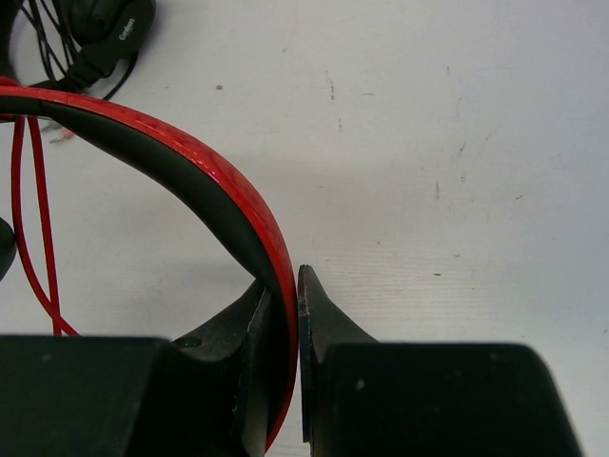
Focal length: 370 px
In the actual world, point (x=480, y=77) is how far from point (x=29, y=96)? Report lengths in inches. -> 13.4 inches.
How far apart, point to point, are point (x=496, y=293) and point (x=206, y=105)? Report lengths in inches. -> 12.1 inches.
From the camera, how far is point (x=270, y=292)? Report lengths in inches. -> 4.5 inches.
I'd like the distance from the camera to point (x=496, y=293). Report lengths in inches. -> 11.1 inches.
